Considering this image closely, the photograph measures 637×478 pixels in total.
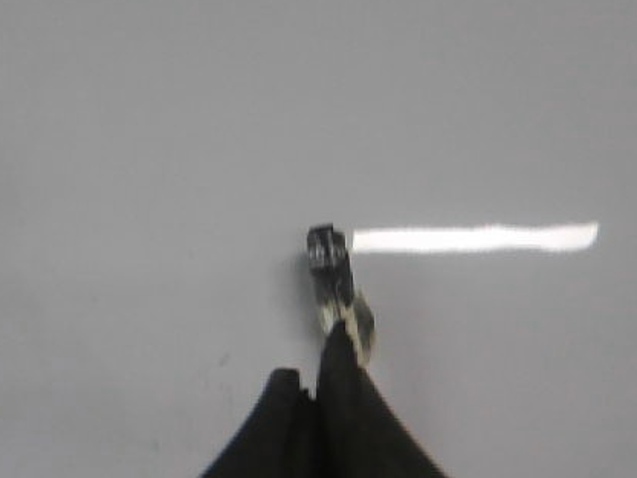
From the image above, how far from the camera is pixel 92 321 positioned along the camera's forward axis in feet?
1.30

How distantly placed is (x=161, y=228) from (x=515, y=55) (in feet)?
0.69

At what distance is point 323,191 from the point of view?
401 millimetres

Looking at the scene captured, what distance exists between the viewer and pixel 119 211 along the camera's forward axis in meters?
0.40

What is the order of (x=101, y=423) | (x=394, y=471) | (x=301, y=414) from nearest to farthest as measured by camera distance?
(x=394, y=471) → (x=301, y=414) → (x=101, y=423)

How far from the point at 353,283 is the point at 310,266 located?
32mm

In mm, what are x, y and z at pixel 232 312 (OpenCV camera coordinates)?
(-46, 39, 398)

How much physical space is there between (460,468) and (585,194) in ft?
0.53

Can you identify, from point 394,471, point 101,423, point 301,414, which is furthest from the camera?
point 101,423

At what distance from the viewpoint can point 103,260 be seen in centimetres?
39.8

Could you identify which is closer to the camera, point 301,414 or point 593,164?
point 301,414

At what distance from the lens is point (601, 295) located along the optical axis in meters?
0.40

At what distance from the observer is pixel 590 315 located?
1.317 ft

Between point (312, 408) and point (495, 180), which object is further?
point (495, 180)

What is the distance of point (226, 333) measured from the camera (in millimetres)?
398

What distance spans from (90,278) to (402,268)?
0.17m

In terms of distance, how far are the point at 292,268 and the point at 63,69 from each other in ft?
0.53

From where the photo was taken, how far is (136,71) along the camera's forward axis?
1.315 feet

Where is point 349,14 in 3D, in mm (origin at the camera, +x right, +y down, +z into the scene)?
(16, -120, 405)

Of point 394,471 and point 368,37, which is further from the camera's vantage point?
point 368,37

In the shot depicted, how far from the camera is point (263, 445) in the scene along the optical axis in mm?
96

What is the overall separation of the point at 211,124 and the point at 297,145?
0.05 m

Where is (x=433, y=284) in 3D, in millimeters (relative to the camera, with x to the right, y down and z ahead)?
(61, 25, 401)
